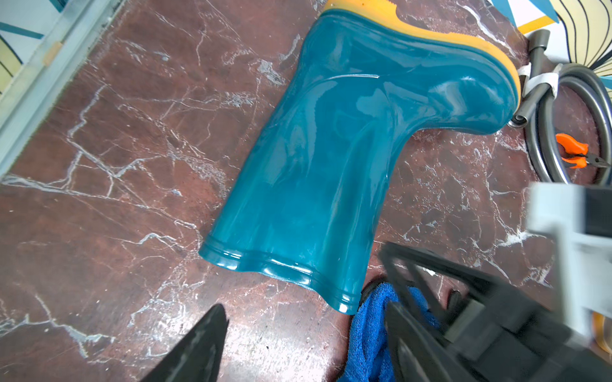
How much lateral travel brings the tool tip in line with the blue cloth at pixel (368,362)? Reply in plain English.
Taken left-right from the claw, the blue cloth is located 2.6 inches right.
distance from fingertips to the coiled grey hose? Reply in plain English.
Right now, the coiled grey hose is 17.3 inches from the gripper tips.
Tell me the along-axis distance from the gripper's tips to the blue cloth. Reply in plain English.
Depth-wise, along the approach, the blue cloth lies in front of the fingers by 2.3 inches.
To aim the TCP right at the blue cloth, is that up or down in the image? Reply in plain English.
As shown by the wrist cam, the gripper reaches the blue cloth in aim by moving down.
